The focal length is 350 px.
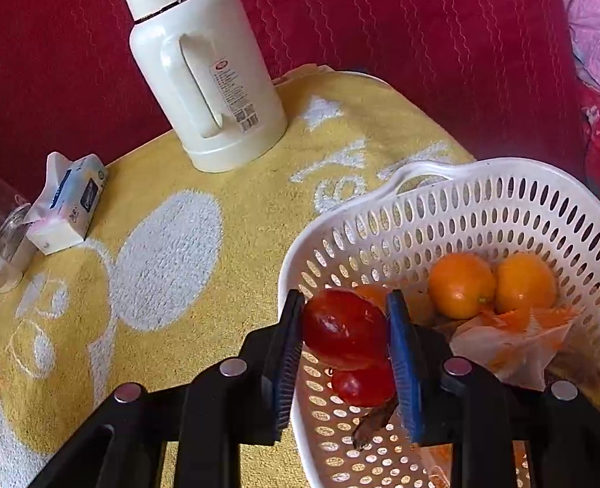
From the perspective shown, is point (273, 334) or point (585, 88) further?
point (585, 88)

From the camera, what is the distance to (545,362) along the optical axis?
9.2 centimetres

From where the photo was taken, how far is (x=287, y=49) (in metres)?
0.674

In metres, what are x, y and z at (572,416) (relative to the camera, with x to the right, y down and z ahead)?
(0.056, 0.039, 0.052)

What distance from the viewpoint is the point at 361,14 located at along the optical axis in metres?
0.639

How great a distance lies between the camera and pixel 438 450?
106 mm

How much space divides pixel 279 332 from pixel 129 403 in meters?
0.045

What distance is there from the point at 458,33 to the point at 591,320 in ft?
2.498

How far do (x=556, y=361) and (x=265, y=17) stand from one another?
763 millimetres

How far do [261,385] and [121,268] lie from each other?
299 mm

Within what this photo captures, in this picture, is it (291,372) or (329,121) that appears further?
(329,121)

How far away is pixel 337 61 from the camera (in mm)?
692

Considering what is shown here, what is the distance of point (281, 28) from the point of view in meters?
0.650

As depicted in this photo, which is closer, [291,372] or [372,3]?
[291,372]

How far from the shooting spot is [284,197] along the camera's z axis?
30.9 cm

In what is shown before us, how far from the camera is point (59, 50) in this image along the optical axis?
0.598 meters

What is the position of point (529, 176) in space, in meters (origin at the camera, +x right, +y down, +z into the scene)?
(0.126, -0.035, 0.163)

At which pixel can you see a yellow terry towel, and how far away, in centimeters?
(208,354), 23.7 centimeters
